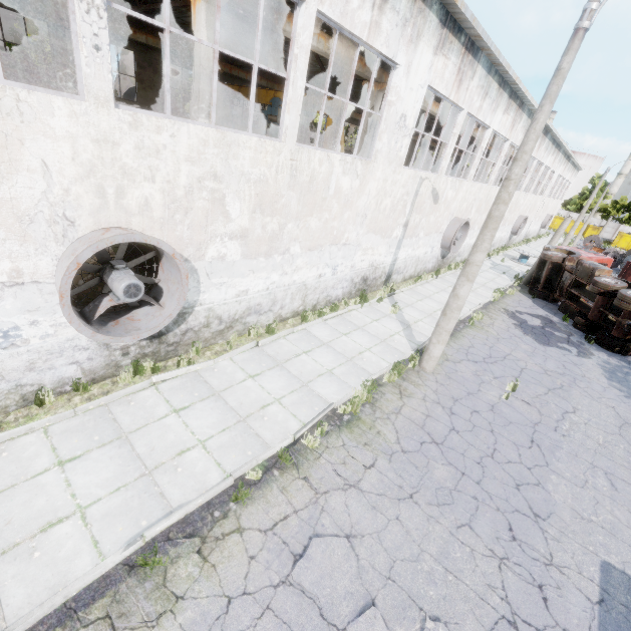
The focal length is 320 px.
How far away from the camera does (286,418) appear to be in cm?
732

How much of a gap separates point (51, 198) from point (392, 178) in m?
10.4

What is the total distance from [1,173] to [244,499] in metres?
6.10

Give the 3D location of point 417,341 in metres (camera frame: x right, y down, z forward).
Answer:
(3.77, 0.96, 11.79)

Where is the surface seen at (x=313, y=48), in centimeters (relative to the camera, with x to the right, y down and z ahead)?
(-6, -885, 1067)

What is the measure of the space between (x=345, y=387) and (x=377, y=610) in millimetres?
4676

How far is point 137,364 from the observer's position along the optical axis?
7651 millimetres

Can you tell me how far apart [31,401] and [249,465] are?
4.46 meters

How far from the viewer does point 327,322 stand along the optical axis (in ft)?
38.3

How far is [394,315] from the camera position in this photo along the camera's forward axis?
13343 mm

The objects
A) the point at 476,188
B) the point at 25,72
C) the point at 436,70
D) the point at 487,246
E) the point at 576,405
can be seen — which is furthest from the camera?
the point at 25,72

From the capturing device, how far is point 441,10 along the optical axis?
973 cm

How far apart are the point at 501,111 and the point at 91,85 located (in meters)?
18.7

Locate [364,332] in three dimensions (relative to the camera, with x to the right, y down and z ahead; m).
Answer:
(1.78, 0.62, 11.57)

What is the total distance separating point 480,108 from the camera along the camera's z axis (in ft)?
47.9

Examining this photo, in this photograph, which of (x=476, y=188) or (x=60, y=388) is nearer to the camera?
(x=60, y=388)

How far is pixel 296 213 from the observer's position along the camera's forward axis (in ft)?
30.1

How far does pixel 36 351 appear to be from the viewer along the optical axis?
5.95 meters

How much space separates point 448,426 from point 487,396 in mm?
2343

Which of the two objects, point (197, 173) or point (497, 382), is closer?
point (197, 173)

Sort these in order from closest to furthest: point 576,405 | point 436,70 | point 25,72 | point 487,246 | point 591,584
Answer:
point 591,584 → point 487,246 → point 576,405 → point 436,70 → point 25,72

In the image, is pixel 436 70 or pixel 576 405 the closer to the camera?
pixel 576 405

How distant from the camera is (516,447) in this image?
7992 mm
